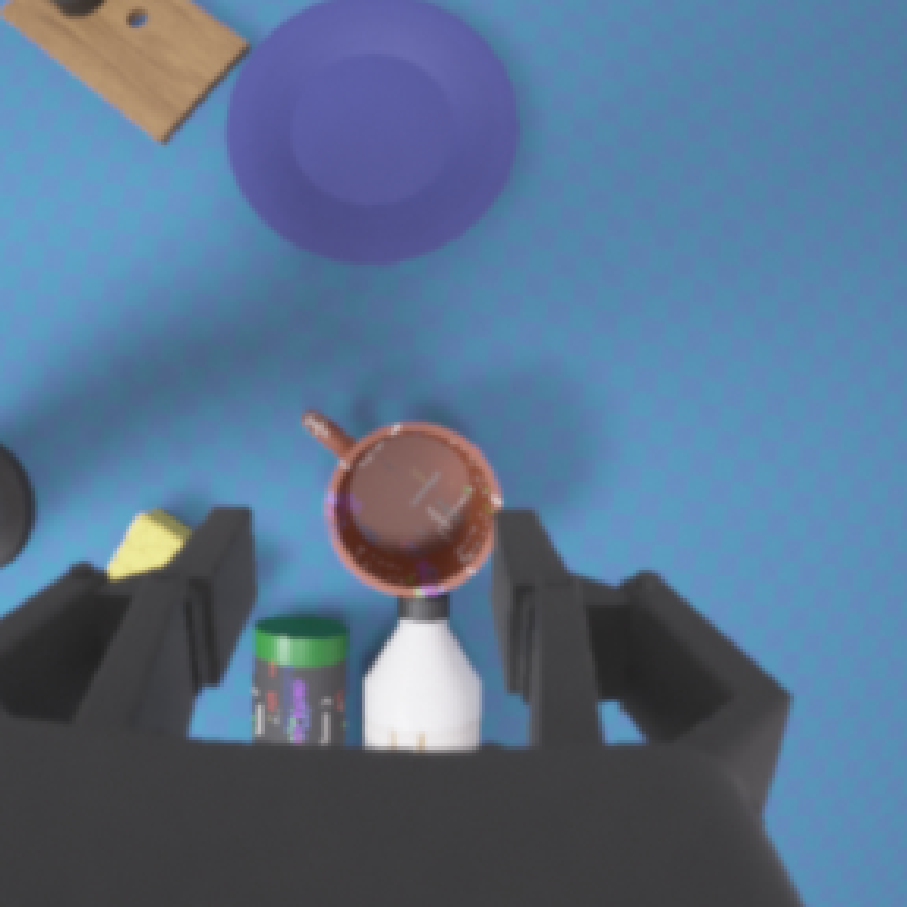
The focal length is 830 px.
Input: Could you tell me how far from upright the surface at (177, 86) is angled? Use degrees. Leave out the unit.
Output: 89
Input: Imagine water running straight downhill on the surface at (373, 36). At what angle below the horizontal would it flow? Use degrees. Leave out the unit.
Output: 20
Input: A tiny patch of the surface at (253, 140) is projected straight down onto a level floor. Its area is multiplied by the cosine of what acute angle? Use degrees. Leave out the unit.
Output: 14
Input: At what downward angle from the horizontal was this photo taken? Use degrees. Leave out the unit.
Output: 85
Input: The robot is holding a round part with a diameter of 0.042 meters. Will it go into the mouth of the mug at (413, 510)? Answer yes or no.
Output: Yes
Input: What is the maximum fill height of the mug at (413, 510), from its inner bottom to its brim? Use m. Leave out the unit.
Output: 0.077
